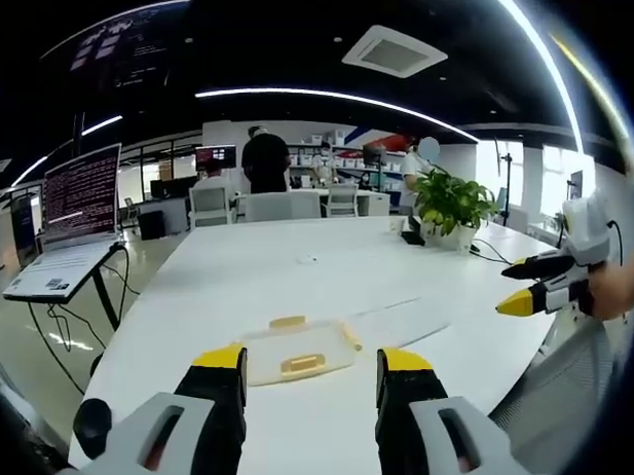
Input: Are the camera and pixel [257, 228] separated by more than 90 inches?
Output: no
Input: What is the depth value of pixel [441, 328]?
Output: roughly 13.3 inches
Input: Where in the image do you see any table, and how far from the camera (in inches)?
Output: [297, 272], 22.6 inches
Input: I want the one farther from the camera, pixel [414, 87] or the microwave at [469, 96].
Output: no microwave in this image
